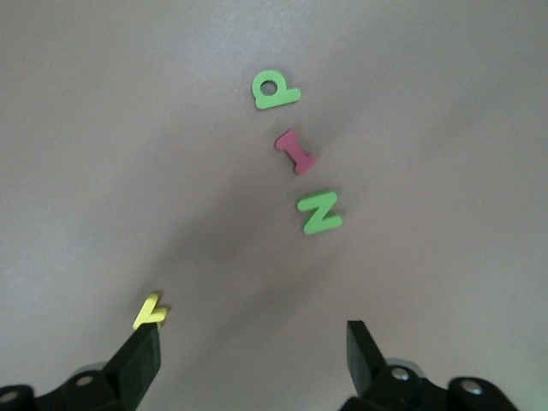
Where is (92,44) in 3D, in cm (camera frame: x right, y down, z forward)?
(-12.0, -10.7, 21.6)

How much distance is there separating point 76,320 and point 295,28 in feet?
0.958

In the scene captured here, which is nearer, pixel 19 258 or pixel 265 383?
pixel 19 258

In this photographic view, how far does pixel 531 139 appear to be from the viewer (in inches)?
10.31

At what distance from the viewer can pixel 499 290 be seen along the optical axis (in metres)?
0.309

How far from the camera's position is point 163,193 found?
9.93 inches

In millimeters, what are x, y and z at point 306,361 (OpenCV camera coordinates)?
(29, 149, 317)

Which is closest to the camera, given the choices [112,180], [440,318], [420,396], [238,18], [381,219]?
[420,396]

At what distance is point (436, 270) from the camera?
296 mm

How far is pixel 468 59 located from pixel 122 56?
0.797 feet

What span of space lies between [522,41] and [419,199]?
0.132 m

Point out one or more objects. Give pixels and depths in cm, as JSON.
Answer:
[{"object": "green letters", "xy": [320, 214], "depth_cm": 26.2}]

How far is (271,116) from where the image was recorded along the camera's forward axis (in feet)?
0.788

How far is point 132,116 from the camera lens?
0.233 metres

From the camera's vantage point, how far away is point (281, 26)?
0.726 ft

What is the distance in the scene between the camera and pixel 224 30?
0.220 meters

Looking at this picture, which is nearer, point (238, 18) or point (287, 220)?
point (238, 18)

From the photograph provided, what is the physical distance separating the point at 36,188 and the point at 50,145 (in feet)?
0.118
